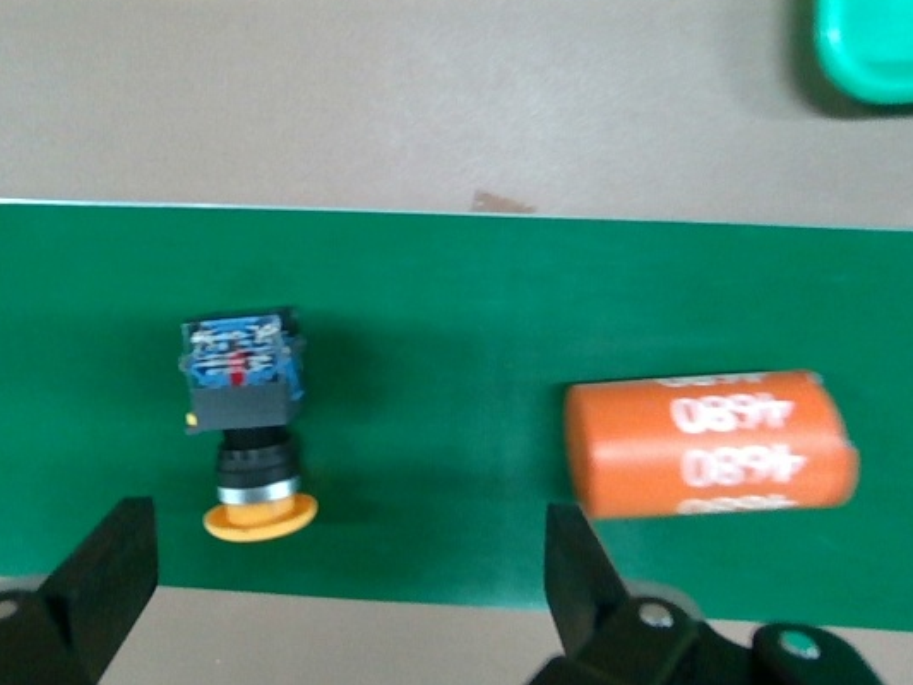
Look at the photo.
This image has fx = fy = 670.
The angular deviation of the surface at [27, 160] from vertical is 90 deg.
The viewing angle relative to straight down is 10 deg.
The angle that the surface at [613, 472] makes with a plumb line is 89 deg.
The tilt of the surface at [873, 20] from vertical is 90 deg.
